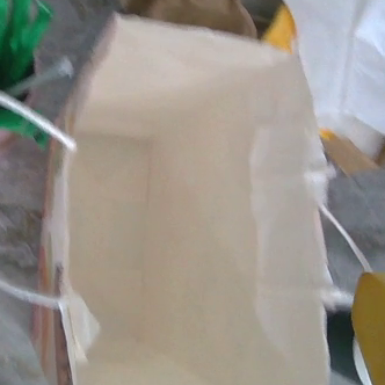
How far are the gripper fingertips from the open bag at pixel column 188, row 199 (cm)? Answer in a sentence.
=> The Euclidean distance from the gripper fingertips to the open bag at pixel column 188, row 199 is 29.9 cm.
